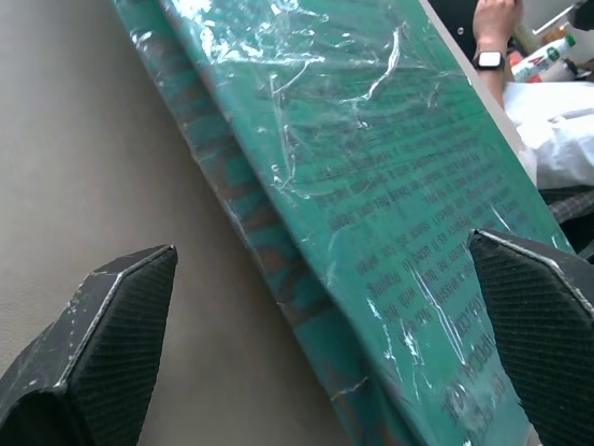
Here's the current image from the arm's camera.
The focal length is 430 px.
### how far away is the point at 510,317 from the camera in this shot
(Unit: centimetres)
about 8.4 centimetres

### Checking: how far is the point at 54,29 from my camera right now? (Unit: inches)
about 5.1 inches

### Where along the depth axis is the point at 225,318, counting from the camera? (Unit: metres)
about 0.117 metres

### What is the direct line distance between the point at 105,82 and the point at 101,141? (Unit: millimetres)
about 24 millimetres

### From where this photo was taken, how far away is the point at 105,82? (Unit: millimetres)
about 131 millimetres

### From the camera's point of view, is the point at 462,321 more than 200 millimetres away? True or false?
false

